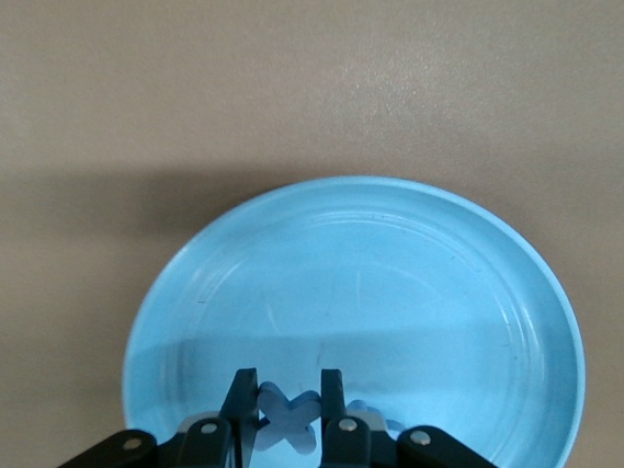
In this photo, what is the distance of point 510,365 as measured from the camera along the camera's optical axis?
19.4 cm

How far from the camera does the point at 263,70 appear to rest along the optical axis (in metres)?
0.176

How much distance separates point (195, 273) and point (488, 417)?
0.153 metres

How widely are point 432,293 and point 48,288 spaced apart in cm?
17.6

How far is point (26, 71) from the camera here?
176 millimetres

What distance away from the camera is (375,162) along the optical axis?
0.604ft

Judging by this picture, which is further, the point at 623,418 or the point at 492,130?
the point at 623,418

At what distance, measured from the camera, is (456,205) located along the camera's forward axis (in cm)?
16.6

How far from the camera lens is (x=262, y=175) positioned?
0.185 m

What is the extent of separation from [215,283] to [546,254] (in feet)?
0.493

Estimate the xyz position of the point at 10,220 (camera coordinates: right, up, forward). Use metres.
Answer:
(-0.134, 0.006, 0.189)

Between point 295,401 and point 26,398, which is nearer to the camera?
point 295,401

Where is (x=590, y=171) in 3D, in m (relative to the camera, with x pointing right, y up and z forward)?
(0.122, 0.027, 0.184)

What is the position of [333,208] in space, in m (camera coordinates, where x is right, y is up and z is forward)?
(0.009, 0.010, 0.176)

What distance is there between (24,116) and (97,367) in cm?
11.8

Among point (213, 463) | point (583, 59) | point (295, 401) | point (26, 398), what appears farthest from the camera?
point (26, 398)

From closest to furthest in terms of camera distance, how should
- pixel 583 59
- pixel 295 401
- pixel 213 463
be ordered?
pixel 213 463 → pixel 295 401 → pixel 583 59

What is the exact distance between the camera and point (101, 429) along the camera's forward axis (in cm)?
20.9

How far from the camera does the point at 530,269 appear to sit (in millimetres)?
172

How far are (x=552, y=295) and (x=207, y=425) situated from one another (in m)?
0.141

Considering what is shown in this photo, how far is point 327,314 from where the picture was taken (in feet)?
0.637

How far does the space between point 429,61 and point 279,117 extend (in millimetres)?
67

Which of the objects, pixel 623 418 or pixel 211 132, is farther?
pixel 623 418
